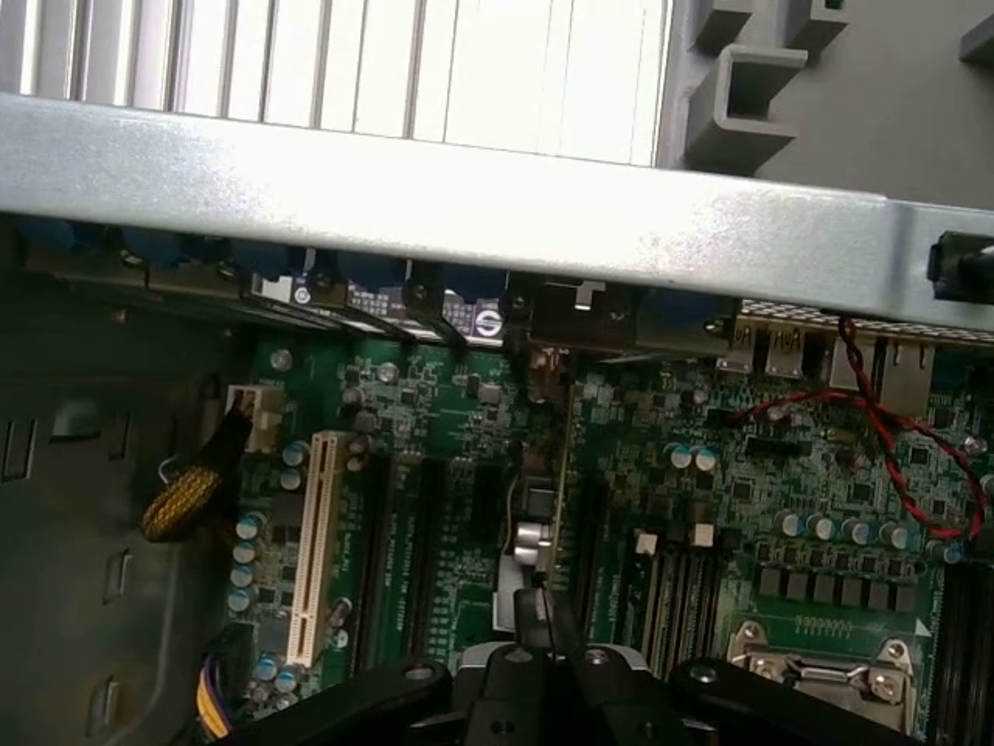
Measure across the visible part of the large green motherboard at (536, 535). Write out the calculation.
Real size ≈ 26.3 cm
Edge pixels: (264, 526), (958, 551)
Size in pixels = √((958 - 264)² + (551 - 526)²) = 694 px
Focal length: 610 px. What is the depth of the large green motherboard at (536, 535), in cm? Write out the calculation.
Distance from the camera = focal length · real size / size in pixels = 610 · 26.3 / 694 = 23.1 cm
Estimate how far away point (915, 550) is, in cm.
23.4
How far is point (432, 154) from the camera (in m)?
0.085
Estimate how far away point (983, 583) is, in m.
0.229
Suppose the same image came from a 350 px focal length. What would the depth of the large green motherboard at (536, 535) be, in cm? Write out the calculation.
Distance from the camera = focal length · real size / size in pixels = 350 · 26.3 / 694 = 13.3 cm
